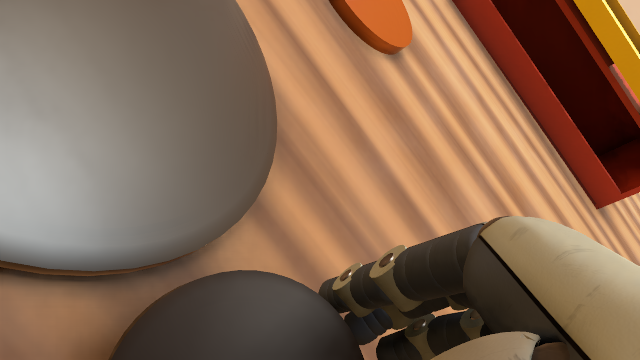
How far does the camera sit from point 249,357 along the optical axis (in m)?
0.13

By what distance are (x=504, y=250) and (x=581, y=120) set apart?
61.3cm

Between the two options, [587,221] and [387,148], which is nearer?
[387,148]

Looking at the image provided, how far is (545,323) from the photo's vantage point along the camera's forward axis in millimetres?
81

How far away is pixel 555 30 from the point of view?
61.1cm

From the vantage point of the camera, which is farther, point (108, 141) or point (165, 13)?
point (165, 13)

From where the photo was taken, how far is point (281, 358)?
13.1 cm

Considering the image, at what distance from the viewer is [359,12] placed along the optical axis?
0.34 meters

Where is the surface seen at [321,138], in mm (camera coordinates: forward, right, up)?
(263, 1, 20)

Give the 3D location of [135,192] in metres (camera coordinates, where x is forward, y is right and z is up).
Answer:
(0.162, -0.055, -0.004)

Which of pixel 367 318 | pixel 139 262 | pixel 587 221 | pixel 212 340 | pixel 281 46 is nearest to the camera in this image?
pixel 212 340

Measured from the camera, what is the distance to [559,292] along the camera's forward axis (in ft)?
0.27

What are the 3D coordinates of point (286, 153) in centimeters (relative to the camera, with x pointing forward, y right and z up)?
(23.8, -1.5, 1.2)

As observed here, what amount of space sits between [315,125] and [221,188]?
8.8 cm

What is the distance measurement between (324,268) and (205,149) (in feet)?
0.23

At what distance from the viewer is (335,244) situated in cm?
23.4

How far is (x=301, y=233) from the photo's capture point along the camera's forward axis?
22.2 cm

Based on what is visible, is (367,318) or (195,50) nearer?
(367,318)

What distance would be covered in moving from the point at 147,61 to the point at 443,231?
19.1cm

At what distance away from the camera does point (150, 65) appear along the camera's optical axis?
189 mm

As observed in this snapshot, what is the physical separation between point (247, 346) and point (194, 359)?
1.3cm

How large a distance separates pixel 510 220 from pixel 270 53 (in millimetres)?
178

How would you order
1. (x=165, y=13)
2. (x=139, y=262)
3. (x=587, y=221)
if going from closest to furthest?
(x=139, y=262) → (x=165, y=13) → (x=587, y=221)
